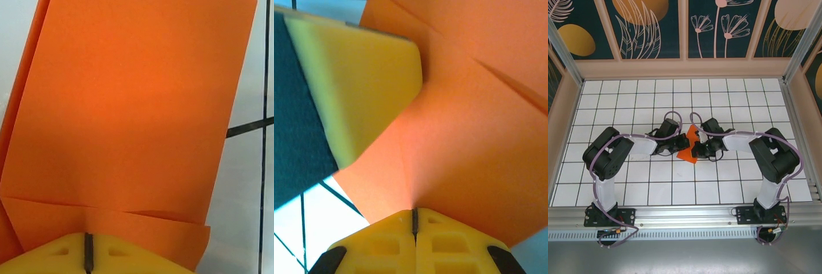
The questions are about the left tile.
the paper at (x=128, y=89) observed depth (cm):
10.4
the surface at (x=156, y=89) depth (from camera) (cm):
11.4
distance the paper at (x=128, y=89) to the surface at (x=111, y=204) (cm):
3.5
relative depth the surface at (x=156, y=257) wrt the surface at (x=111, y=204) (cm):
-2.5
